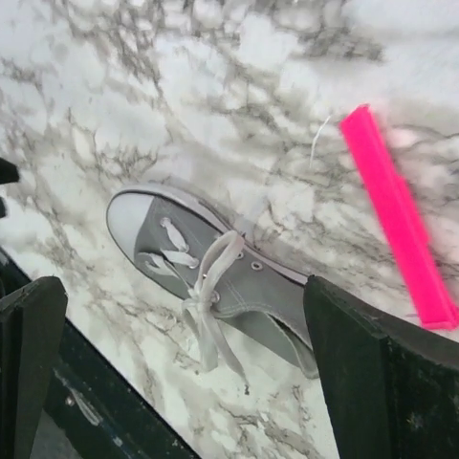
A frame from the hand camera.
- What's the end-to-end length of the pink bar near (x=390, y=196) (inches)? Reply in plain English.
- It comes to about 6.2 inches.
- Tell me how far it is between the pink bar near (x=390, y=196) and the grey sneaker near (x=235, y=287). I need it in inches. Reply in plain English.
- Somewhere around 4.8 inches.
